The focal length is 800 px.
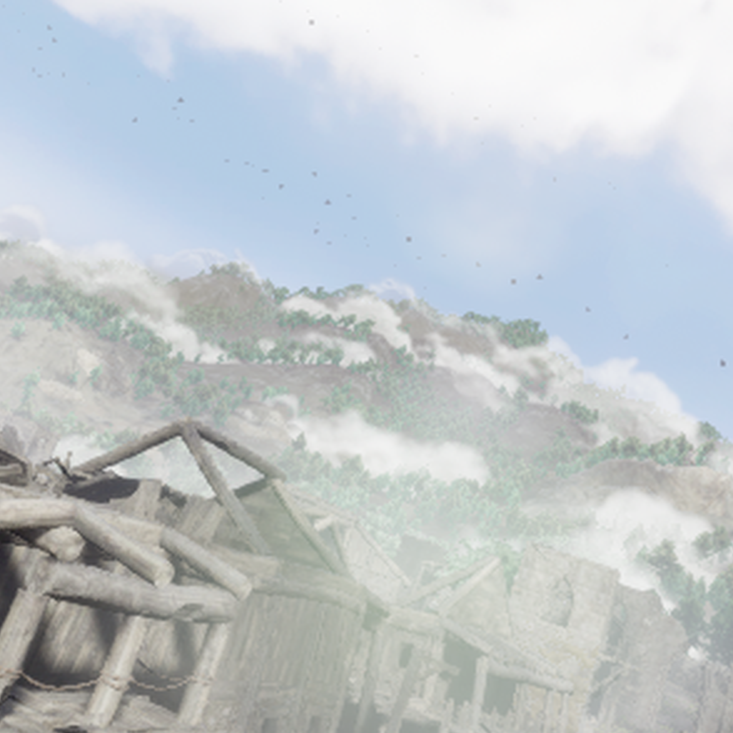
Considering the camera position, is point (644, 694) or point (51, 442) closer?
point (644, 694)

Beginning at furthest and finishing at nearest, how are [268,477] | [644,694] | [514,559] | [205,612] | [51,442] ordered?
[51,442] → [644,694] → [514,559] → [268,477] → [205,612]

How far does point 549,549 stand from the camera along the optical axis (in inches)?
1979

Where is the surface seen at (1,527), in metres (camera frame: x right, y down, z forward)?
(-4.95, 2.22, 12.18)

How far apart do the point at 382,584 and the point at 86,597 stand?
46442 millimetres

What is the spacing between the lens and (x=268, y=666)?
21580 millimetres

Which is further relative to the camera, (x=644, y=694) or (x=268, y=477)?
(x=644, y=694)

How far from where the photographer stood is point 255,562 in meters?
20.7

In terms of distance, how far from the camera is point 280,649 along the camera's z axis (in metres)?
22.0

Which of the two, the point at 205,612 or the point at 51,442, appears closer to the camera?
the point at 205,612

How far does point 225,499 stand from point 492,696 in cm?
1955

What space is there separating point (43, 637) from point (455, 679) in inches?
821

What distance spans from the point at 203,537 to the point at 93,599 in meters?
5.70

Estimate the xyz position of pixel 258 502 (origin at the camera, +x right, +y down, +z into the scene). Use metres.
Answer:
(-3.40, 4.60, 28.38)

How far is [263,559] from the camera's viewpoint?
20.9 m

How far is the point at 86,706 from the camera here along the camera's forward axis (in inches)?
583

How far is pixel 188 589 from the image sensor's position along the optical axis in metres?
15.4

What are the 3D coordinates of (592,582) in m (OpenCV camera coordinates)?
(14.31, 13.34, 48.71)

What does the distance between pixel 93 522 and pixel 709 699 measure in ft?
212

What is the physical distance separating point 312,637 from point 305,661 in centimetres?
66

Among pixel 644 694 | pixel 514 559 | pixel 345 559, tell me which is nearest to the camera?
pixel 345 559

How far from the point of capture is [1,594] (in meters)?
14.7

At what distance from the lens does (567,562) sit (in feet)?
163
